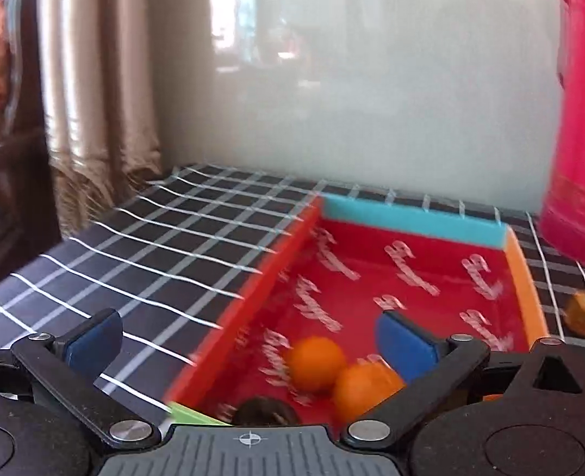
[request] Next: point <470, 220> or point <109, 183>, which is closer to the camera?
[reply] point <470, 220>
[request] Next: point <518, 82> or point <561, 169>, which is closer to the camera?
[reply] point <561, 169>
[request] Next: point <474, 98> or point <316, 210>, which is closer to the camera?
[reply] point <316, 210>
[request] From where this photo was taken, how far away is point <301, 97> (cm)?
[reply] 52.9
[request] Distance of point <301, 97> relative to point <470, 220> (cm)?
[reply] 31.6
